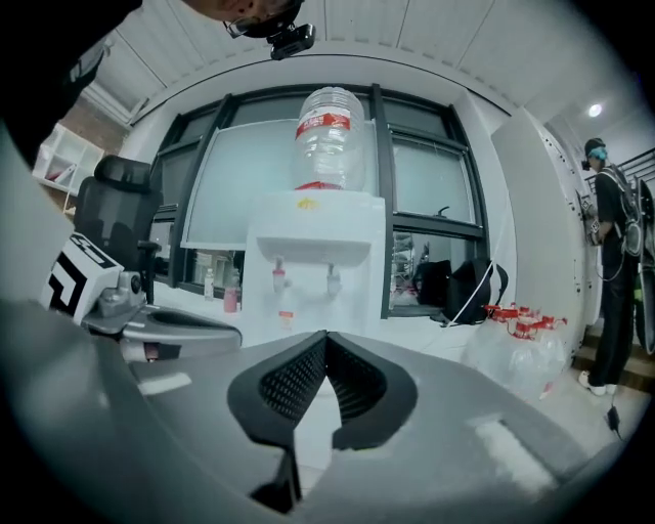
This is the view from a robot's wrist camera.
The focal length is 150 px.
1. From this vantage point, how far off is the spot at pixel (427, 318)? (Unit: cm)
89.1
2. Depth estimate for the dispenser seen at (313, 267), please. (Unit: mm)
332
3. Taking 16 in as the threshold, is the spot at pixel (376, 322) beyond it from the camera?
Nope
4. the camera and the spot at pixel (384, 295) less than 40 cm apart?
Nope
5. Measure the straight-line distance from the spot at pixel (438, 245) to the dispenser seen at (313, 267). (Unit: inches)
48.5
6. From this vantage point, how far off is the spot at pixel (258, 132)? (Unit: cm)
110.3
